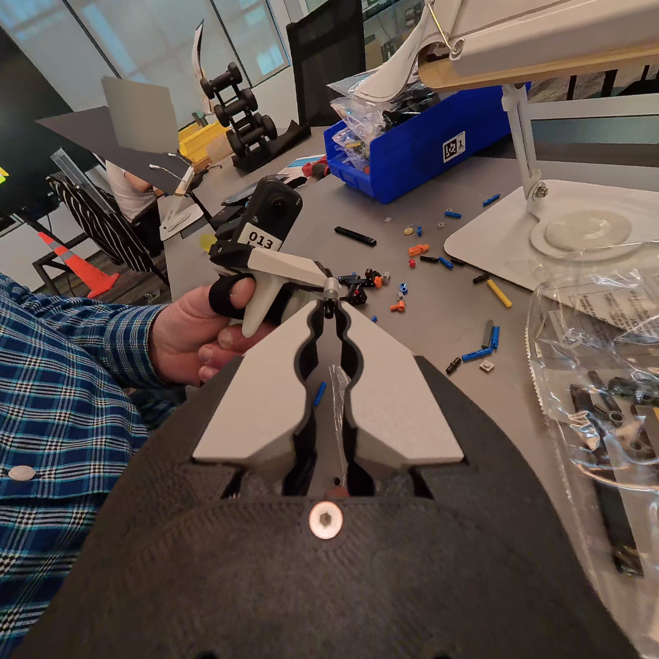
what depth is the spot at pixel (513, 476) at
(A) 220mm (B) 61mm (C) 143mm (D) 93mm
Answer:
B
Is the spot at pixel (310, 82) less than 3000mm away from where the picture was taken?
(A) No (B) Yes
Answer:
B
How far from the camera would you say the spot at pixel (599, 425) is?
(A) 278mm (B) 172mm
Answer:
B
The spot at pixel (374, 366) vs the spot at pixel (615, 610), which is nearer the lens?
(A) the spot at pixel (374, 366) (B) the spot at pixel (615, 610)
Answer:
A
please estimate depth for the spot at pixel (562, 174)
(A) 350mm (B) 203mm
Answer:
A
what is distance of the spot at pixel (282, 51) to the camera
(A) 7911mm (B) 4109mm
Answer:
B
